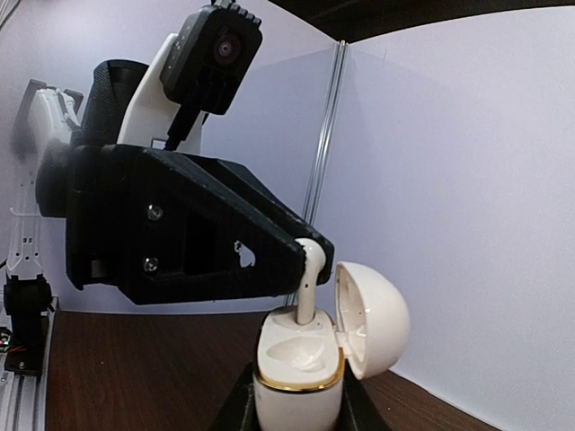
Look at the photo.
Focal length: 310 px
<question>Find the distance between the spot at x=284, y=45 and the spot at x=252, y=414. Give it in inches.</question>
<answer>37.6 inches.</answer>
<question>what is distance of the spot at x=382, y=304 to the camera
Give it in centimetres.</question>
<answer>7.8 centimetres.</answer>
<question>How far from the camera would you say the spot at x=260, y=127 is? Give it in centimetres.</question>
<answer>84.7 centimetres.</answer>
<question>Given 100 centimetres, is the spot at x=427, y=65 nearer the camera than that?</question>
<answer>Yes.</answer>
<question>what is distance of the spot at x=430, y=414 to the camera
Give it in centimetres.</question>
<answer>47.1 centimetres.</answer>
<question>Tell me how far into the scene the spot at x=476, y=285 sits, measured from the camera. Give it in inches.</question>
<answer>21.8 inches.</answer>
